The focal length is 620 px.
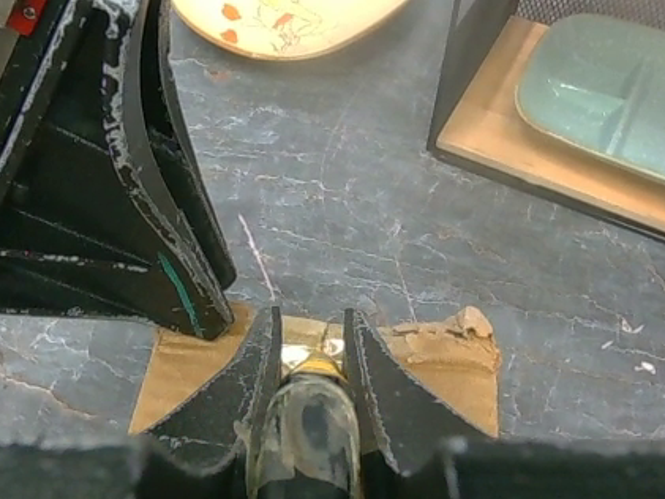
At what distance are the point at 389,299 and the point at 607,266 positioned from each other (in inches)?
5.29

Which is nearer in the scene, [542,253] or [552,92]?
[542,253]

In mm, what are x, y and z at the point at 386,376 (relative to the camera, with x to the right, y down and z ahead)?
(9, 21, 101)

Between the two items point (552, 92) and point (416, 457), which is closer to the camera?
point (416, 457)

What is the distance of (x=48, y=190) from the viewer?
14.6cm

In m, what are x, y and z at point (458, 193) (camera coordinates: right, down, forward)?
(0.083, -0.037, 0.406)

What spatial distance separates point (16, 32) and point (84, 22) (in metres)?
0.014

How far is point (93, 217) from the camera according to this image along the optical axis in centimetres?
15.3

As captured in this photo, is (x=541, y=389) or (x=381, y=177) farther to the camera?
(x=381, y=177)

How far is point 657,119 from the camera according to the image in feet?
1.315

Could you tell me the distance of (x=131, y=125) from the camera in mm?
135

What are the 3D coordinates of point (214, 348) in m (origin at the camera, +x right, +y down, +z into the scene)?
(-0.038, 0.032, 0.198)

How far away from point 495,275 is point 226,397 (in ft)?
0.984

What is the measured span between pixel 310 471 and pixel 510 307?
29.6cm

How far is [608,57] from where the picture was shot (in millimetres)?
427

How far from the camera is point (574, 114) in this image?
1.321 ft

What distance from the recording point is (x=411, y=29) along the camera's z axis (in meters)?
0.500

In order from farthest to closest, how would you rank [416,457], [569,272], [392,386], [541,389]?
[569,272]
[541,389]
[392,386]
[416,457]

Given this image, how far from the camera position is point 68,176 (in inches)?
5.60

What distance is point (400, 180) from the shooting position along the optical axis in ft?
1.353

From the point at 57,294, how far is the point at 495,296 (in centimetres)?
25.8

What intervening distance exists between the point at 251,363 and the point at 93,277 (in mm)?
83

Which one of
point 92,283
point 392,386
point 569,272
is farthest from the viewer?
point 569,272
